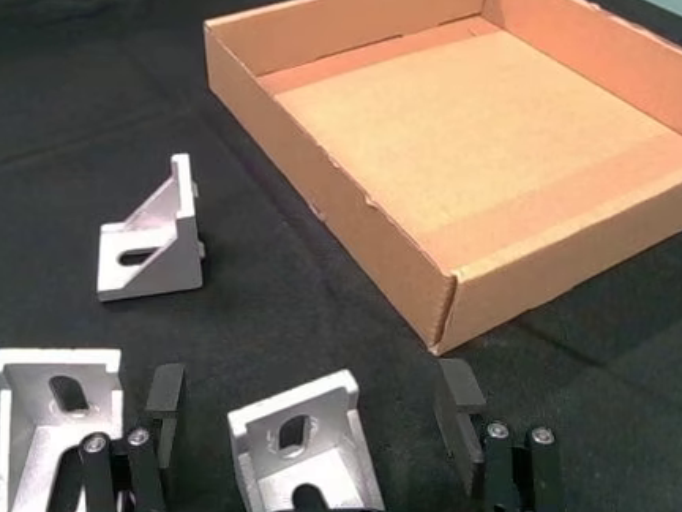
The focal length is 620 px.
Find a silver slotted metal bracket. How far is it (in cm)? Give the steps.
Position in the image: (300, 438)
Opposite edges: (236, 467), (365, 439)
Span in pixels = sqrt((365 - 236)^2 + (467 - 439)^2) = 132 px
True span ≈ 3.6 cm
Distance = focal length * true span / span in pixels = 620 * 3.6 / 132 = 16.9 cm
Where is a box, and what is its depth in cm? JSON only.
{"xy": [493, 138], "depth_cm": 31.5}
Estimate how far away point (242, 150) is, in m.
0.308
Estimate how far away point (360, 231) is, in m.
0.238
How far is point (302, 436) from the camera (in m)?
0.180
